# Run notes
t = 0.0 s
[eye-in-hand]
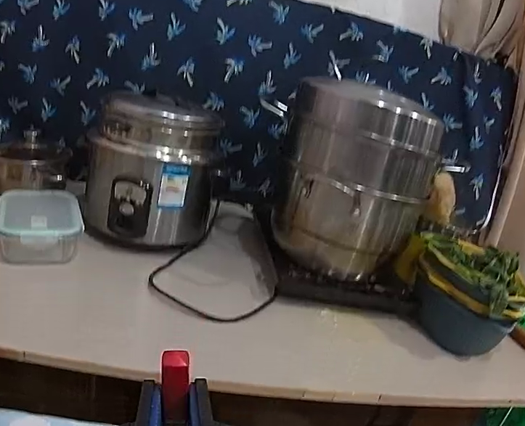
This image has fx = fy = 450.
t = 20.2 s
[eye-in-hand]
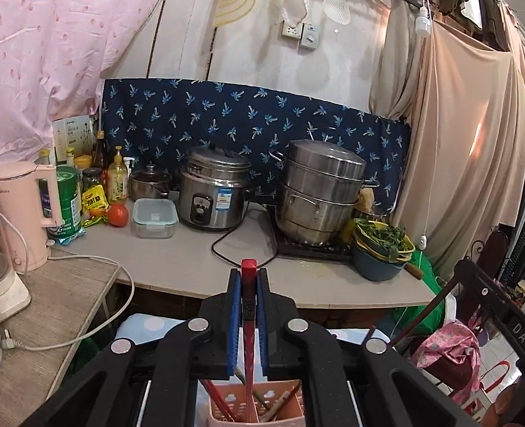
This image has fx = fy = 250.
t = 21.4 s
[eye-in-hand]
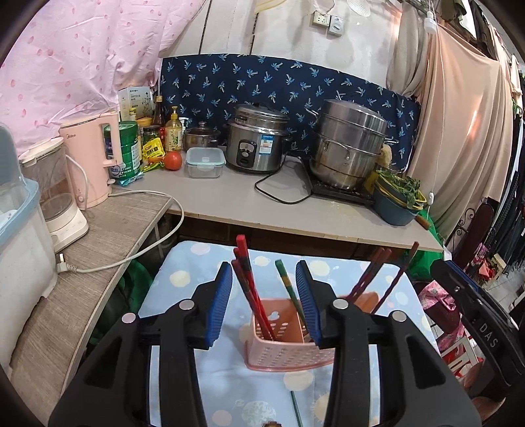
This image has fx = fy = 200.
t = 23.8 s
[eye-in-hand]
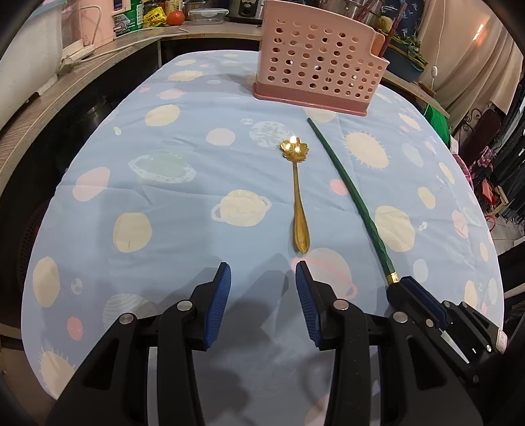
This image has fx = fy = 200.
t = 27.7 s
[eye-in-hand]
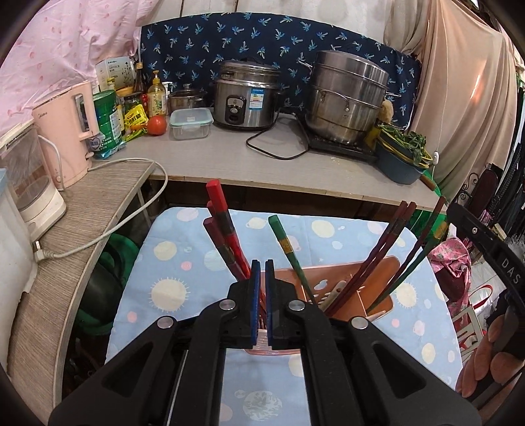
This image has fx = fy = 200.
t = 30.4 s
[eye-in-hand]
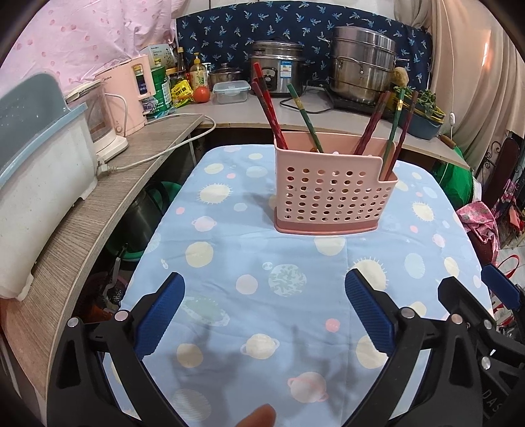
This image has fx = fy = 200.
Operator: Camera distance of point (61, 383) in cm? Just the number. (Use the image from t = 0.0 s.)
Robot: 53.6
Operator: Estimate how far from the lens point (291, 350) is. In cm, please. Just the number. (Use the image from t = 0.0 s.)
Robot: 62.3
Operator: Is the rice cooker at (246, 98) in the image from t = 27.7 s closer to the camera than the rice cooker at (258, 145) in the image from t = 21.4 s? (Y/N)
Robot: Y.
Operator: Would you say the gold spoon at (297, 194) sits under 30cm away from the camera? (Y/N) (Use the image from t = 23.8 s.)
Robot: Y.
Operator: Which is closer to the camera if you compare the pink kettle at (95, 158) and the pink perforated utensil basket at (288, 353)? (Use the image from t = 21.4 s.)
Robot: pink perforated utensil basket
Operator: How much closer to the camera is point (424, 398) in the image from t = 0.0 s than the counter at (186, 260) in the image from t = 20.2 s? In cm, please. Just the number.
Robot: 10.9
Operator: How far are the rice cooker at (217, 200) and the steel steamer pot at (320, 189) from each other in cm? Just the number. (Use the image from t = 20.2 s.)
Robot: 33.2
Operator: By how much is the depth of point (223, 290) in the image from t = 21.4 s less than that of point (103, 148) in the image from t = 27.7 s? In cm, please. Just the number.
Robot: 37.0
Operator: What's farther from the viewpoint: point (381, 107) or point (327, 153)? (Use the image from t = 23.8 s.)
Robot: point (381, 107)
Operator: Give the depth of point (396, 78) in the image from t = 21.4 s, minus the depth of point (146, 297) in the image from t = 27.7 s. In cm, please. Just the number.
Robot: 51.8
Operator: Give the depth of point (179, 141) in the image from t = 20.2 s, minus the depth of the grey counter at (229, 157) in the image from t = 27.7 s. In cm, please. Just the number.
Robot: 47.1
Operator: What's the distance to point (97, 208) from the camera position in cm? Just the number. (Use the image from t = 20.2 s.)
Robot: 75.7
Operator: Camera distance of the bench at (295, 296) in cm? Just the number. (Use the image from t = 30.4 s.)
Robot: 25.1
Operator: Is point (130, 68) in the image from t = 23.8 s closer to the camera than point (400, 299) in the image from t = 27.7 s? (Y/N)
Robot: N.
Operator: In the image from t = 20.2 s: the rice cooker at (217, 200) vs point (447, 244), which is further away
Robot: point (447, 244)
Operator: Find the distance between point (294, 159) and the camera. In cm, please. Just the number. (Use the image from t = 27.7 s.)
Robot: 59.3
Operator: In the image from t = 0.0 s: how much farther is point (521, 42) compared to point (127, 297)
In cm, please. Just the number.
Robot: 35.3
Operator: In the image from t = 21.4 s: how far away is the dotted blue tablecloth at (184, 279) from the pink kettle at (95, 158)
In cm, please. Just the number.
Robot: 40.5
